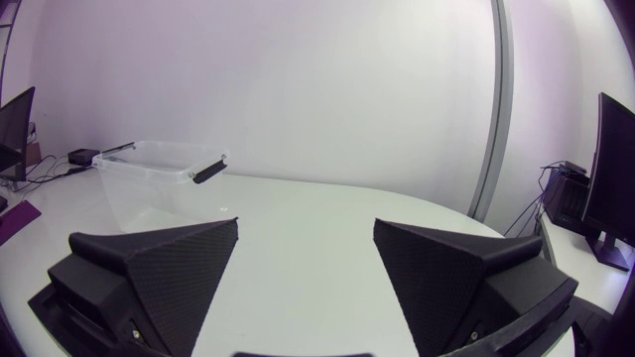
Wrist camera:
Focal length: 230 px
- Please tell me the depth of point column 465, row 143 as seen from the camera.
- It's about 74.5 cm away.
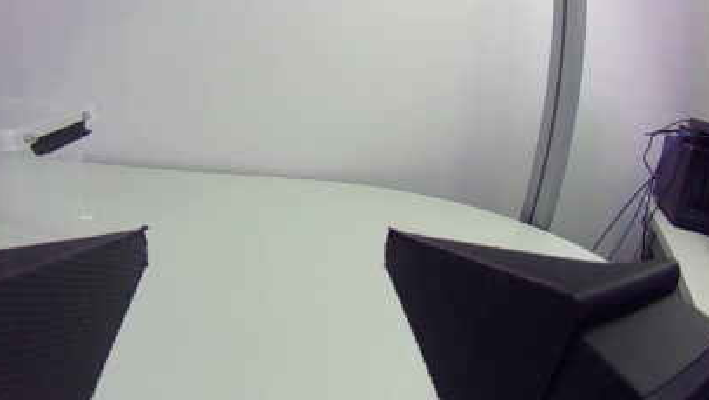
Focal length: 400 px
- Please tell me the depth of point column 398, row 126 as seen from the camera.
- It's about 83.4 cm away.
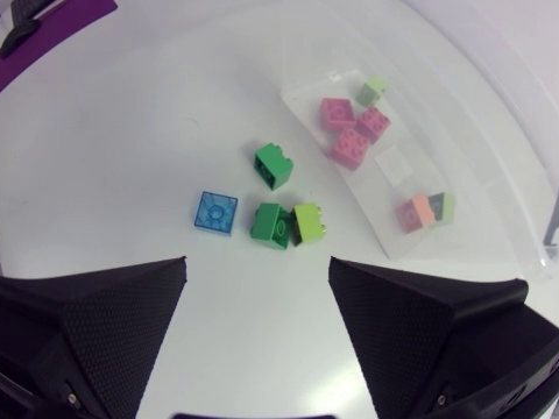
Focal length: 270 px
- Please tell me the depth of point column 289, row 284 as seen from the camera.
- It's about 23.4 cm away.
